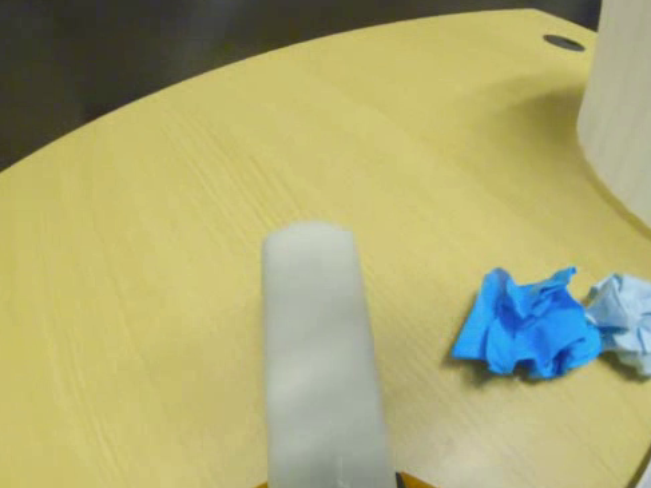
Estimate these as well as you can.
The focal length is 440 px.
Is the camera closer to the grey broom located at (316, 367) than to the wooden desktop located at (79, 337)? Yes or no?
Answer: Yes
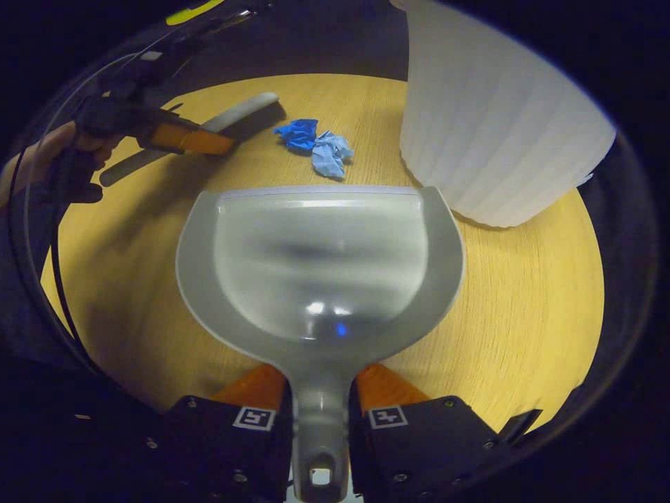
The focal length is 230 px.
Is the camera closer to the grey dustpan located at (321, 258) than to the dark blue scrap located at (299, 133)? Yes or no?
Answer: Yes
